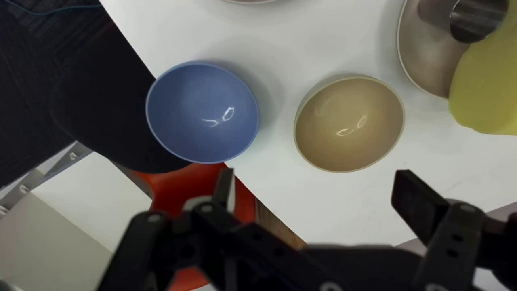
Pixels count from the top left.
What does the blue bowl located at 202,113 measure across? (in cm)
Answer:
14.7 cm or so.
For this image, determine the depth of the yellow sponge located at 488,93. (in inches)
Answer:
Somewhere near 13.0 in.
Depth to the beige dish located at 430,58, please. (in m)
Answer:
Estimated at 0.423 m.
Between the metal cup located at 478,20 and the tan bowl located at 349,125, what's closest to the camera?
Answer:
Going with the metal cup.
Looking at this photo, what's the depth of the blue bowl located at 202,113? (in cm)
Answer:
45.9 cm or so.
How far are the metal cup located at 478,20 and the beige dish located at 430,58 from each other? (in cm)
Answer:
10.6 cm or so.
